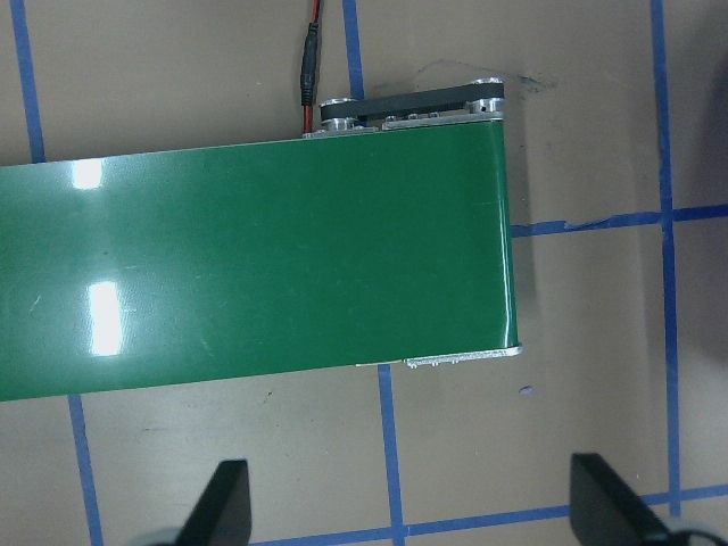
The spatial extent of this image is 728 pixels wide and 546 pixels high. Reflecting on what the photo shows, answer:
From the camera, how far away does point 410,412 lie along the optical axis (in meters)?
0.43

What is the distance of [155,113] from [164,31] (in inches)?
2.37

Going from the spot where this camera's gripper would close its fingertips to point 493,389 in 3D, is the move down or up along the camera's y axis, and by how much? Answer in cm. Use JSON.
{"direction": "down", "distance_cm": 3.8}

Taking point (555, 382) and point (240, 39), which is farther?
point (555, 382)

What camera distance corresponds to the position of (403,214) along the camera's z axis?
1.135 feet

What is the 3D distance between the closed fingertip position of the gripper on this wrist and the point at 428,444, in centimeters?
28.7

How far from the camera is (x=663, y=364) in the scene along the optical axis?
0.43 meters

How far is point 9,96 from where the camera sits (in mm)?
387

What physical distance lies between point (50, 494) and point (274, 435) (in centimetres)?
18.7

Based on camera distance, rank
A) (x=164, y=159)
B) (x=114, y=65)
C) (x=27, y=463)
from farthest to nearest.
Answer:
(x=27, y=463) > (x=114, y=65) > (x=164, y=159)

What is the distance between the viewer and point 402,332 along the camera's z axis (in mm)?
353

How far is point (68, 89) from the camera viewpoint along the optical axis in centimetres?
38.9

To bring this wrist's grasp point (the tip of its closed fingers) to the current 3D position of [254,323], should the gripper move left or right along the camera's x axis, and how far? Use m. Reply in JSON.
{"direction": "left", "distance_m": 0.088}

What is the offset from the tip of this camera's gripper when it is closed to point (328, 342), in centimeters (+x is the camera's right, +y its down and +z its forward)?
(-3.9, -1.1, 19.1)

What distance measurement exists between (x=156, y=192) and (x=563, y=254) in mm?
306

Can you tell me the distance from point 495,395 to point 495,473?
2.66 inches

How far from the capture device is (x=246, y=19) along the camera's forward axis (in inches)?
15.37

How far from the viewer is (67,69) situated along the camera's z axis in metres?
0.39

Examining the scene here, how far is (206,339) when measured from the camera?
347 millimetres

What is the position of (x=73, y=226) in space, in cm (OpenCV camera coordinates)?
(-19.1, -2.7, 33.7)

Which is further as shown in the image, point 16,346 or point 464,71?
point 464,71

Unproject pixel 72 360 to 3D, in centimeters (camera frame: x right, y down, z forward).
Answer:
(-19.5, 5.9, 34.3)

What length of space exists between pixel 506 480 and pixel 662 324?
0.18m

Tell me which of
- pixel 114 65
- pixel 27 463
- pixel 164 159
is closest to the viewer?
pixel 164 159

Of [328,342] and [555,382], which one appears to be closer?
[328,342]

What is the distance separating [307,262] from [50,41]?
0.26 metres

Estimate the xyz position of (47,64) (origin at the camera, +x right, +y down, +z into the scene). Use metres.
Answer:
(-0.239, -0.152, 0.386)
